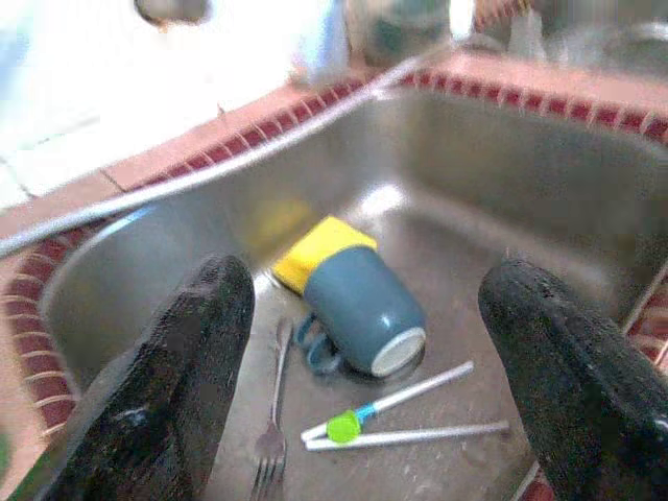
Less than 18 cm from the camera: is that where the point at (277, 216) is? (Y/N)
N
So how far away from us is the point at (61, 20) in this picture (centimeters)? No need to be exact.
32 cm.
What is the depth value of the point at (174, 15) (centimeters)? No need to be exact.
Roughly 32 cm.
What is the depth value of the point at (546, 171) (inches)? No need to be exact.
That's 15 in.
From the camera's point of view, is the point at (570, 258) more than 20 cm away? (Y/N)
Y
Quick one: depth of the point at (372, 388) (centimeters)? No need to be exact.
About 36 cm from the camera.
